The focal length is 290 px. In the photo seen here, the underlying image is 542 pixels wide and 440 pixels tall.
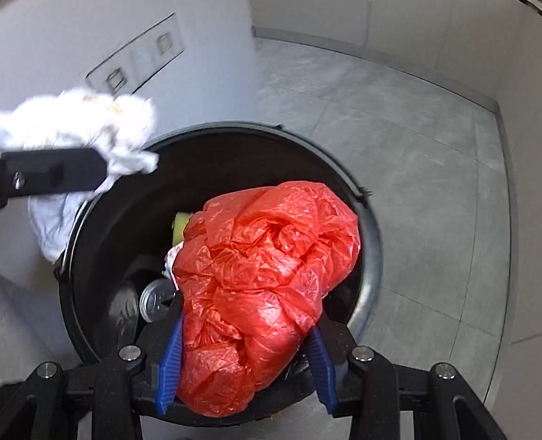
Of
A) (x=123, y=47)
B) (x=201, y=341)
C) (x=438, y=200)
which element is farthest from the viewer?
(x=438, y=200)

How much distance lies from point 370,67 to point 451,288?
50.20 inches

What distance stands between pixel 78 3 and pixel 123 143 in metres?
0.255

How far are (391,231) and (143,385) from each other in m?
0.976

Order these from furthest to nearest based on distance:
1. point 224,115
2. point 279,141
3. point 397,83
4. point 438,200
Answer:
point 397,83, point 438,200, point 224,115, point 279,141

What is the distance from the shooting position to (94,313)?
0.198 metres

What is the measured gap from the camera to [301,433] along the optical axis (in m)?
0.630

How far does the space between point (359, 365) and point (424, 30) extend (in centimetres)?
169.7

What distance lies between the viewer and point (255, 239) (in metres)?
0.097

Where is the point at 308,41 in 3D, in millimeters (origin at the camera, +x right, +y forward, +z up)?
(260, 1564, 1124)

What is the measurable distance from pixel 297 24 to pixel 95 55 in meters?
1.627

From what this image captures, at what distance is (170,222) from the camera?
315 millimetres

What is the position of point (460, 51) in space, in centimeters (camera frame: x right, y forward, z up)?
(104.3, 110.8, 89.4)

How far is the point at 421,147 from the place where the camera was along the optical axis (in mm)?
1124

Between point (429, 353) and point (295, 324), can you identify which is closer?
point (295, 324)

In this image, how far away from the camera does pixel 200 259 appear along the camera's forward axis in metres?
0.102

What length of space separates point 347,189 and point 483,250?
1.013m

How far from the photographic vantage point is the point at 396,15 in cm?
114.6

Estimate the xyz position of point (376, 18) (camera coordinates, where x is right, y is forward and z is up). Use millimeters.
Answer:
(605, 1225, 1091)

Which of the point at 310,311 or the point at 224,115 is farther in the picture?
the point at 224,115

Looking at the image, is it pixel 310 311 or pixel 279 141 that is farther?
pixel 279 141

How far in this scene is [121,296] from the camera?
0.255m

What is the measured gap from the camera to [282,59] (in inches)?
59.04
